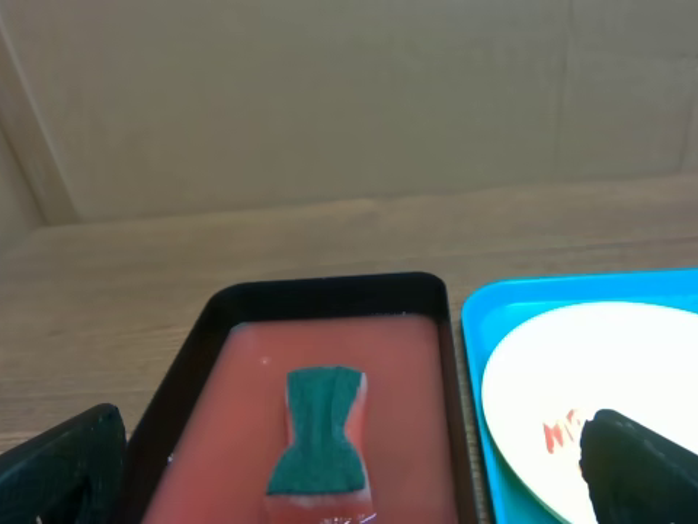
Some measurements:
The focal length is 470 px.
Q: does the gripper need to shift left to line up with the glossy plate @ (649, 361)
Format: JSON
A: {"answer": false}
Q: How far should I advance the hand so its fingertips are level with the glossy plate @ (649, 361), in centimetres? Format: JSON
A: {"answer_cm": 17.6}
